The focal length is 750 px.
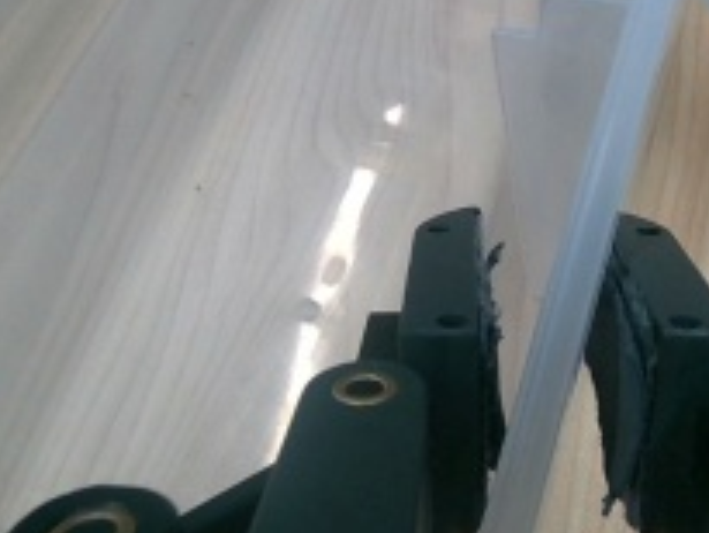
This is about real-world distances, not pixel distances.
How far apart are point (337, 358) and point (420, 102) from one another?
0.257 feet

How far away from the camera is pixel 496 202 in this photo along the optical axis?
0.642ft

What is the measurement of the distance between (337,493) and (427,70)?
0.176 meters

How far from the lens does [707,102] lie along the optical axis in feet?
0.633

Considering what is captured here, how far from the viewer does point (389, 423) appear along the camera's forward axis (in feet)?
0.237

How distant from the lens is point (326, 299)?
195 mm

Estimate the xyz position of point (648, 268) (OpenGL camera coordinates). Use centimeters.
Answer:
(3.7, 0.0, -9.0)

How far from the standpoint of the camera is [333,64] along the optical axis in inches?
9.02

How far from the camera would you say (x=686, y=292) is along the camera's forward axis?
3.27 inches

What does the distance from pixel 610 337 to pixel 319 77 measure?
0.517 ft

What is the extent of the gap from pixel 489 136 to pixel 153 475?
0.121 m

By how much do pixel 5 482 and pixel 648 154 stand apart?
18.1 centimetres

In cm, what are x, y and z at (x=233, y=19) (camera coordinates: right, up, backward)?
(-3.6, 7.7, -24.7)

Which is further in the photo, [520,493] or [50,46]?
[50,46]

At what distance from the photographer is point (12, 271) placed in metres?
0.223

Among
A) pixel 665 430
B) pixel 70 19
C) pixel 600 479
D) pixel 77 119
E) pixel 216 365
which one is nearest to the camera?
pixel 665 430

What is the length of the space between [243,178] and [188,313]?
4.1cm

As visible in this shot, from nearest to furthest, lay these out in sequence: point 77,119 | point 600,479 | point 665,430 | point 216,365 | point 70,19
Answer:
point 665,430
point 600,479
point 216,365
point 77,119
point 70,19

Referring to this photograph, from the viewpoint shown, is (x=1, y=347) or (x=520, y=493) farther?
(x=1, y=347)

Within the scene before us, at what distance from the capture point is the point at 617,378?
0.086 m

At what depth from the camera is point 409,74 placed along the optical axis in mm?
221

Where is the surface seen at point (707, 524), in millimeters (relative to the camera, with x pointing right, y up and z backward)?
(39, -28, -76)

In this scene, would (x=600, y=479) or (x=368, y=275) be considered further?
(x=368, y=275)
